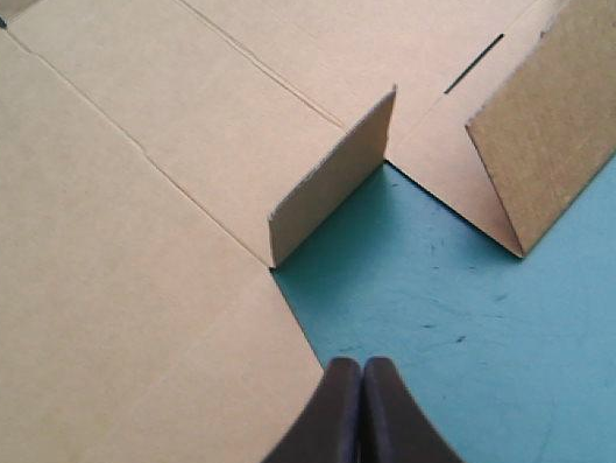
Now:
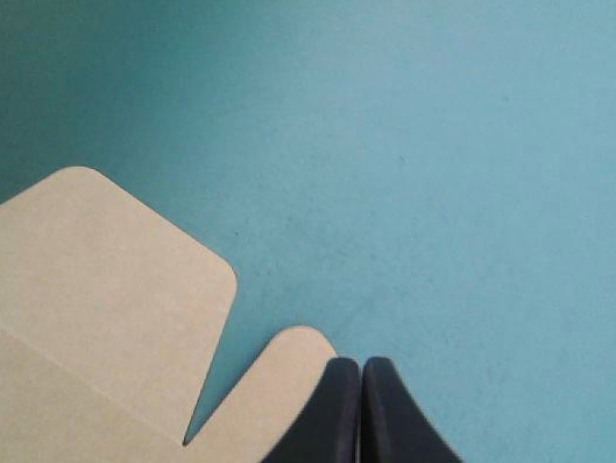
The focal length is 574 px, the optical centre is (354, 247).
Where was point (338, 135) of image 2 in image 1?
out of view
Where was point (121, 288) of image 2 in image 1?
[312, 15]
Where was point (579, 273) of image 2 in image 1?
out of view
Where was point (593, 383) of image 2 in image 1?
out of view
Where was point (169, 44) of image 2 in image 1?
out of view
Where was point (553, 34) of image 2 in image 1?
out of view
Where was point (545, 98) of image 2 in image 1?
out of view
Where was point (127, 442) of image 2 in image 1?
[349, 115]
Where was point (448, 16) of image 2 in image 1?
out of view
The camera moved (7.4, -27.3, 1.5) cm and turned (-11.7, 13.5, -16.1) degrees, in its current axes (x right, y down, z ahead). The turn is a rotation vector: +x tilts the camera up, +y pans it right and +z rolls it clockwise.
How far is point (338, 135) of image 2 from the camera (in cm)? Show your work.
Same point in image 1: out of view, so can't triangulate
Estimated depth ~ 36.6 cm
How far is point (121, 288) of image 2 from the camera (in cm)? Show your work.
Same point in image 1: (312, 15)
Lens distortion: small
With the camera's turn undone = (312, 15) rotated by (11.7, -13.5, 16.1) degrees = (255, -170)
Shift in y = -170 - 288 = -458 px
Pixels from centre = -170 - 247 = -417 px
Depth = (focal length * move down - pixels from centre * move ahead) / shift = (574 * (-27.3) - (-417) * 1.5) / (-458) = (-15670.2 - (-625.5)) / (-458) = -15044.7 / (-458) = 32.8 cm
